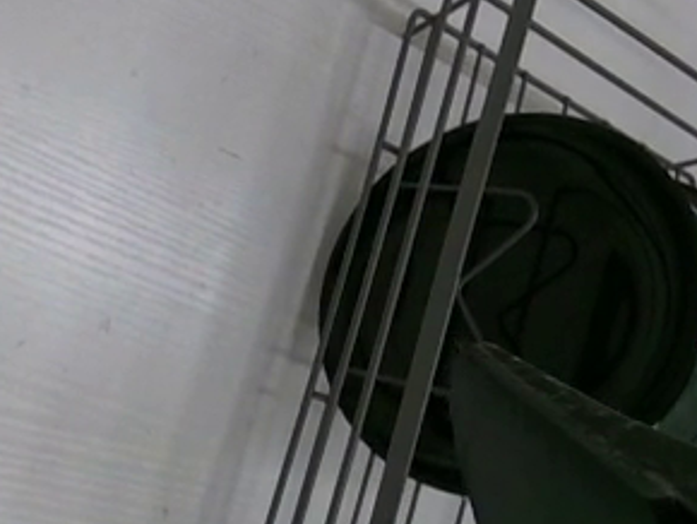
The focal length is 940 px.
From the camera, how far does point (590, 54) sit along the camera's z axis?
1.684 ft

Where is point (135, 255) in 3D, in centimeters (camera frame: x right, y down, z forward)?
(-8.3, -0.2, 36.0)

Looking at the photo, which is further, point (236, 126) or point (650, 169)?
point (236, 126)

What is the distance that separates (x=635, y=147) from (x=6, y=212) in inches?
9.00

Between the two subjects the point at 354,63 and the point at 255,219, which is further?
the point at 354,63

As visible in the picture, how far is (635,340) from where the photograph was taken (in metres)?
0.345

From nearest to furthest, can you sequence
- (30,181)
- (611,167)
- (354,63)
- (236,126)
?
(30,181)
(611,167)
(236,126)
(354,63)

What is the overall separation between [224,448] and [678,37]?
0.354m

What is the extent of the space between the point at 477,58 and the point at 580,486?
38.3cm

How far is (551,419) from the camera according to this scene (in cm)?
11.1

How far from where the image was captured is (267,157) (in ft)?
1.298

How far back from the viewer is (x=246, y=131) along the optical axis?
0.389 metres

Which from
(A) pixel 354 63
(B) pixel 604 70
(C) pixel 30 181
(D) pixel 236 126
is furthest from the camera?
(B) pixel 604 70

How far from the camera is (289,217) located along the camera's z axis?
0.403m

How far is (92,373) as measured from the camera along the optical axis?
0.351m

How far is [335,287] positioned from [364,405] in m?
0.065

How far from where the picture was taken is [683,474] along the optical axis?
0.095 metres

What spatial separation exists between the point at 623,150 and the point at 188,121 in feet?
0.537

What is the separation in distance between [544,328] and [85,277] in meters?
0.172

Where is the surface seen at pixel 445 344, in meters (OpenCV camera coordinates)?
(0.035, 0.031, 0.362)

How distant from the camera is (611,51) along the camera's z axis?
0.524 m

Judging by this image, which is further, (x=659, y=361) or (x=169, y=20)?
(x=169, y=20)

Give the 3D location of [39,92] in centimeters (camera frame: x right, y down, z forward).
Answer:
(-11.4, -6.3, 33.4)
